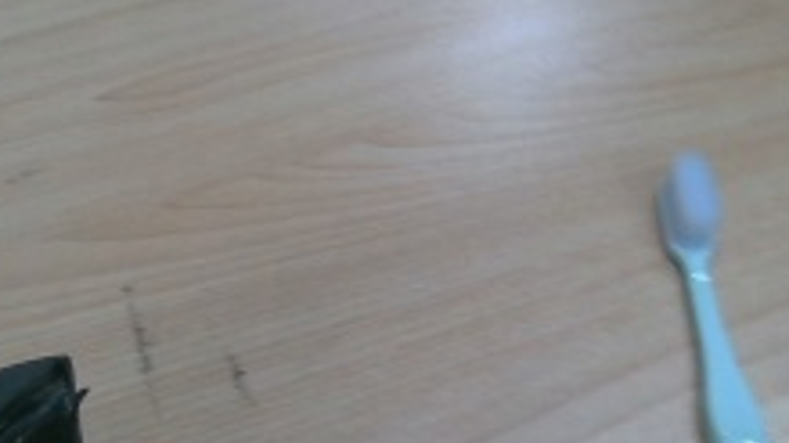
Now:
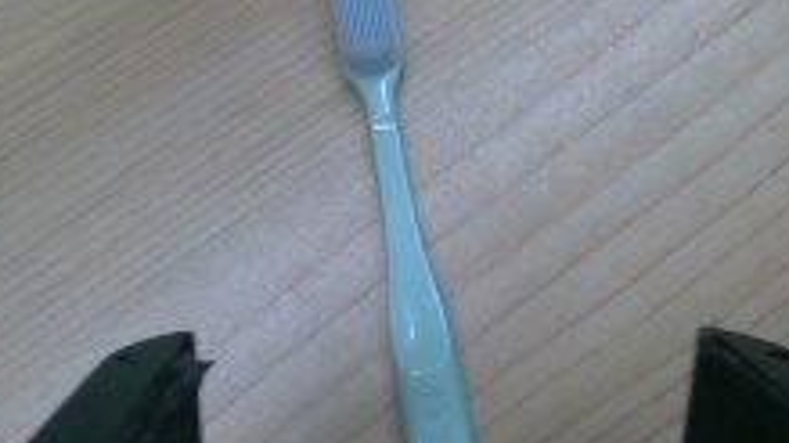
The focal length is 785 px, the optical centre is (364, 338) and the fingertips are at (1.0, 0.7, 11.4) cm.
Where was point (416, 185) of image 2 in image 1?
[728, 324]
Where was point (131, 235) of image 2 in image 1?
[492, 318]
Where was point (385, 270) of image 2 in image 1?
[700, 377]
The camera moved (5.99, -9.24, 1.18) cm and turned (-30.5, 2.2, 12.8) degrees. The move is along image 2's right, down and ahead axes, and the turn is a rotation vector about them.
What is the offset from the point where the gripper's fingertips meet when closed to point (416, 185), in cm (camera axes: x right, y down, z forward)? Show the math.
In image 1: (728, 324)
Lens distortion: small
With the camera's turn undone = (728, 324) rotated by (30.5, -2.2, -12.8) degrees = (694, -236)
Shift in y = -236 - 185 = -421 px
Pixels from centre = -236 - 338 = -574 px
Depth = (focal length × move down - pixels from centre × move ahead) / shift = (785 × (-9.24) - (-574) × 1.18) / (-421) = (-7253.4 - (-677.32)) / (-421) = -6576.08 / (-421) = 15.6 cm
Right of the camera = (x - centre x) × depth / focal length = (416 - 364) × 15.6 / 785 = 1.0 cm
Down from the camera = (y - centre y) × depth / focal length = (185 - 338) × 15.6 / 785 = -3.0 cm
Offset = (right, down, depth) - fingertips = (1.0, -3.0, 15.6) - (1.0, 0.7, 11.4) = (0.0, -3.7, 4.2) cm
Between the fingers? no
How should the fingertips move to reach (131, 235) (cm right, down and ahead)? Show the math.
In image 1: (492, 318)
Lens distortion: small
With the camera's turn undone = (492, 318) rotated by (30.5, -2.2, -12.8) degrees = (419, -179)
Shift in y = -179 - 235 = -414 px
Pixels from centre = -179 - 338 = -517 px
Depth = (focal length × move down - pixels from centre × move ahead) / shift = (785 × (-9.24) - (-517) × 1.18) / (-414) = (-7253.4 - (-610.06)) / (-414) = -6643.34 / (-414) = 16.0 cm
Right of the camera = (x - centre x) × depth / focal length = (131 - 364) × 16.0 / 785 = -4.7 cm
Down from the camera = (y - centre y) × depth / focal length = (235 - 338) × 16.0 / 785 = -2.1 cm
Offset = (right, down, depth) - fingertips = (-4.7, -2.1, 16.0) - (1.0, 0.7, 11.4) = (-5.7, -2.8, 4.6) cm
Between the fingers? no
